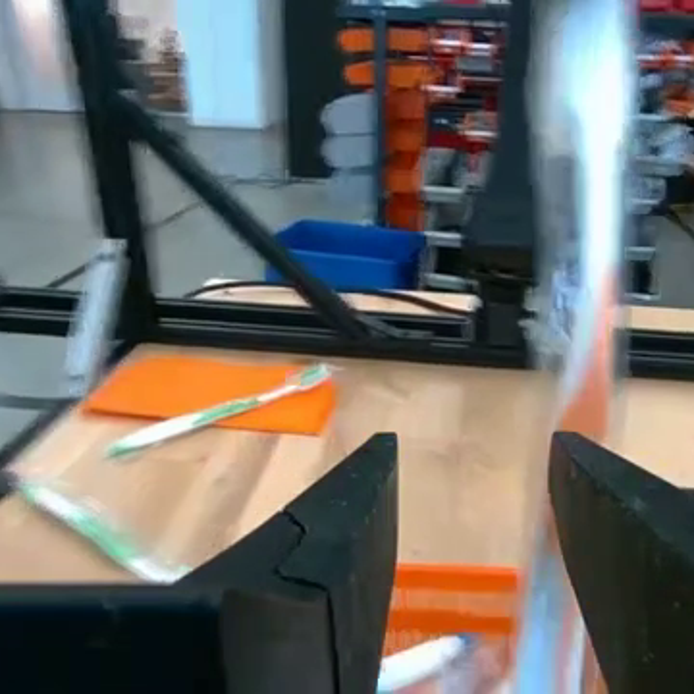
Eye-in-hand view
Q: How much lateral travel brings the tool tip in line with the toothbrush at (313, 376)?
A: Close to 9.7 cm to the left.
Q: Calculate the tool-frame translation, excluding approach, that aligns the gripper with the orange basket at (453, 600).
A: It's 1.0 cm to the right and 16.4 cm down in the gripper's frame.
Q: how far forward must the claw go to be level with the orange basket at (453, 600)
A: The orange basket at (453, 600) is 14.5 cm ahead.
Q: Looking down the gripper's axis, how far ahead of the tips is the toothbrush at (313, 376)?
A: I'd say 40.6 cm.
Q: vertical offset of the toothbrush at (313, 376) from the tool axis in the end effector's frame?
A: In the gripper's own frame, the vertical correction needed to align with the toothbrush at (313, 376) is 15.7 cm down.
